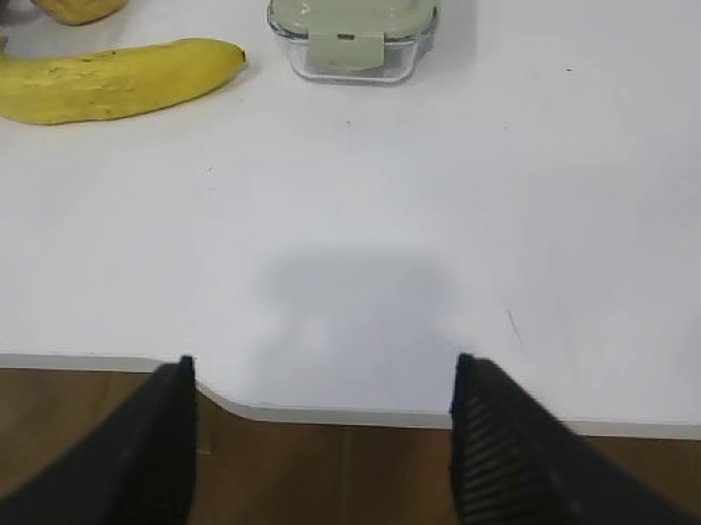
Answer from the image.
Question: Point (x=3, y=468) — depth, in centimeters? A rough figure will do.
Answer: about 115 centimeters

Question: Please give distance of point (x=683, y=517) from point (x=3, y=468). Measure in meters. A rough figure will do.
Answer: about 1.28 meters

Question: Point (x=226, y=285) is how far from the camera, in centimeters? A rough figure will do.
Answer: about 37 centimeters

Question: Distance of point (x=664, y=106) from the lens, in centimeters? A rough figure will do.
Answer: about 44 centimeters

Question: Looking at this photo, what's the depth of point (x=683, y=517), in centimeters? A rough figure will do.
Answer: about 7 centimeters

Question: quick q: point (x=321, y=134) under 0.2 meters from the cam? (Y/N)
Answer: N

